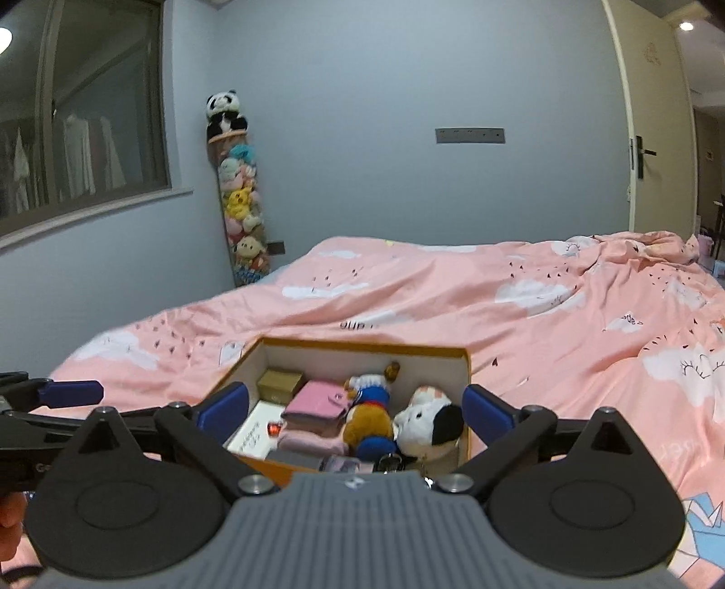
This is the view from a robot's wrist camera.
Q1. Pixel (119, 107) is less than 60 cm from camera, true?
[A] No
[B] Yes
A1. A

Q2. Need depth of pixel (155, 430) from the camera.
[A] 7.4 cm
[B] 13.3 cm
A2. A

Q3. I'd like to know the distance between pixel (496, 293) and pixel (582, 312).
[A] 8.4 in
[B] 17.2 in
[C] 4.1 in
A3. A

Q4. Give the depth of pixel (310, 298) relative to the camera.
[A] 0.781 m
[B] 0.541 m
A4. A

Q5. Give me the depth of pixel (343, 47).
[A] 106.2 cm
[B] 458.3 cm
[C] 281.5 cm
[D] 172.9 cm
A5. D

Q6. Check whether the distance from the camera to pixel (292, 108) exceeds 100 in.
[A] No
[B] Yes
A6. A

